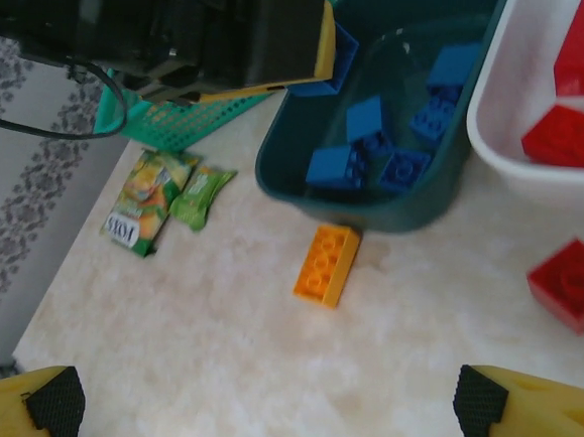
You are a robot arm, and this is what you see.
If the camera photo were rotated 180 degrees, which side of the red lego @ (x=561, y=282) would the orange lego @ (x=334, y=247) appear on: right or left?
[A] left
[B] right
[B] right

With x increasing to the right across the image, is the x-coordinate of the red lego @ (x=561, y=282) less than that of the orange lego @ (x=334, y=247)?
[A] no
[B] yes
[A] no

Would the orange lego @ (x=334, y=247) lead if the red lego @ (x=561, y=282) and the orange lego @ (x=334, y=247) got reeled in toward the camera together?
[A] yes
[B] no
[B] no

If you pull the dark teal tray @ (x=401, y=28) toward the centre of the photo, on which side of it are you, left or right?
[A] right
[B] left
[B] left

